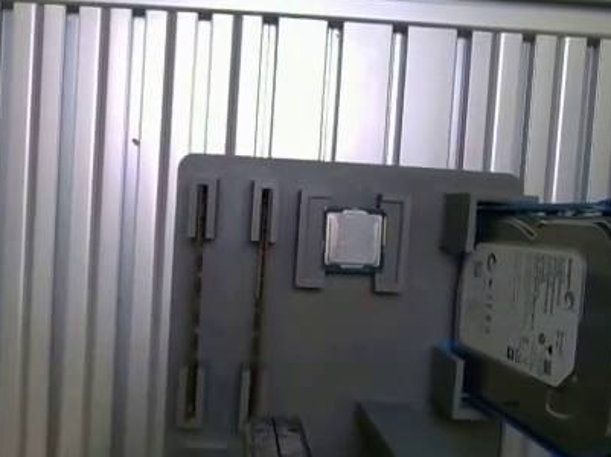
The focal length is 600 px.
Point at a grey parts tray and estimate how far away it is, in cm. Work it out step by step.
Location: (316, 279)
Edges: (172, 314), (450, 329)
Size in the image = sqrt((450 - 172)**2 + (329 - 314)**2) = 278 px
True size ~ 16.8 cm
Distance = focal length * true size / size in the image = 600 * 16.8 / 278 = 36.3 cm
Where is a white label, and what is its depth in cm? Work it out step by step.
Location: (520, 313)
Edges: (513, 368), (527, 247)
Size in the image = sqrt((527 - 513)**2 + (368 - 247)**2) = 122 px
True size ~ 5.9 cm
Distance = focal length * true size / size in the image = 600 * 5.9 / 122 = 29.0 cm
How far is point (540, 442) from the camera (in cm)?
26.6
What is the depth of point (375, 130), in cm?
36.4
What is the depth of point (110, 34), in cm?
36.2
